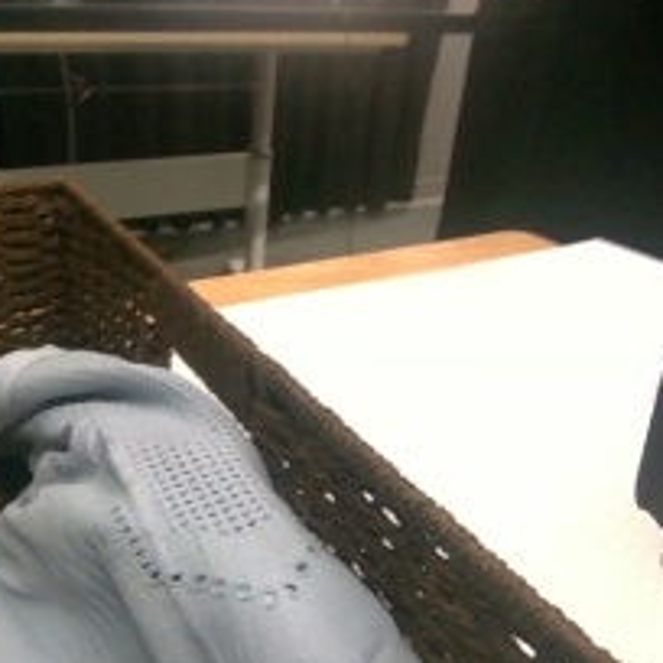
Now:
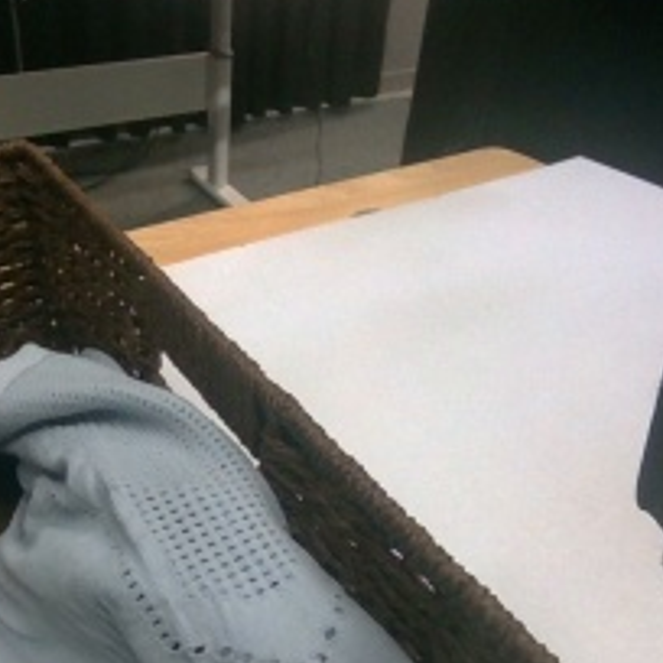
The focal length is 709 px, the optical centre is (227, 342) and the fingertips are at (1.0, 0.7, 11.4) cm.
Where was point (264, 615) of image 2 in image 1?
[241, 549]
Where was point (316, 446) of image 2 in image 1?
[299, 402]
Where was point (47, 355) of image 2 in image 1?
[64, 350]
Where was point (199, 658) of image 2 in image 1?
[176, 585]
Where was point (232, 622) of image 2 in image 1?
[209, 552]
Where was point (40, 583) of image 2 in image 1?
[36, 530]
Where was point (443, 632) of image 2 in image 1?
[407, 563]
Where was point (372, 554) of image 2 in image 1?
[345, 499]
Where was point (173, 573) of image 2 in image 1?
[159, 511]
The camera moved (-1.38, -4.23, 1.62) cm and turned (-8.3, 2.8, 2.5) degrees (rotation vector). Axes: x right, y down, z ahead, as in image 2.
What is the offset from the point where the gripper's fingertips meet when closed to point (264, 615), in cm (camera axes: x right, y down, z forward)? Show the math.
Same point in image 1: (241, 549)
Lens distortion: small
Corrected for the turn = (241, 549) rotated by (8.3, -2.8, -2.5) degrees = (213, 441)
Parallax in y = 441 - 615 = -174 px
Pixels from centre = 441 - 342 = 99 px
Depth = (focal length × move down - pixels from centre × move ahead) / parallax = (709 × (-4.23) - 99 × 1.62) / (-174) = (-2999.07 - 160.38) / (-174) = -3159.45 / (-174) = 18.2 cm
Right of the camera = (x - centre x) × depth / focal length = (264 - 227) × 18.2 / 709 = 0.9 cm
Down from the camera = (y - centre y) × depth / focal length = (615 - 342) × 18.2 / 709 = 7.0 cm
Offset = (right, down, depth) - fingertips = (0.9, 7.0, 18.2) - (1.0, 0.7, 11.4) = (-0.1, 6.3, 6.8) cm
Between the fingers? no
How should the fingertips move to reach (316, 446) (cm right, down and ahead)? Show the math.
Same point in image 1: (299, 402)
Lens distortion: small
Corrected for the turn = (299, 402) rotated by (8.3, -2.8, -2.5) degrees = (264, 297)
Parallax in y = 297 - 446 = -149 px
Pixels from centre = 297 - 342 = -45 px
Depth = (focal length × move down - pixels from centre × move ahead) / parallax = (709 × (-4.23) - (-45) × 1.62) / (-149) = (-2999.07 - (-72.9)) / (-149) = -2926.17 / (-149) = 19.6 cm
Right of the camera = (x - centre x) × depth / focal length = (316 - 227) × 19.6 / 709 = 2.5 cm
Down from the camera = (y - centre y) × depth / focal length = (446 - 342) × 19.6 / 709 = 2.9 cm
Offset = (right, down, depth) - fingertips = (2.5, 2.9, 19.6) - (1.0, 0.7, 11.4) = (1.5, 2.2, 8.2) cm
Between the fingers? no
